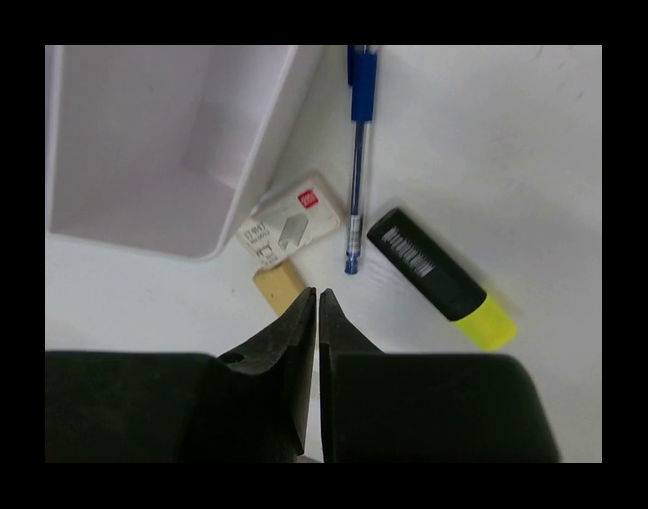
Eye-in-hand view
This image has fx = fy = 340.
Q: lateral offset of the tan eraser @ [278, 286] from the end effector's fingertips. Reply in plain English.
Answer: 2.5 cm left or so.
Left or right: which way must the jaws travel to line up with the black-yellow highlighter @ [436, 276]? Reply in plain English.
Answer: The answer is right.
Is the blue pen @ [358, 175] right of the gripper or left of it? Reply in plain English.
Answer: The answer is right.
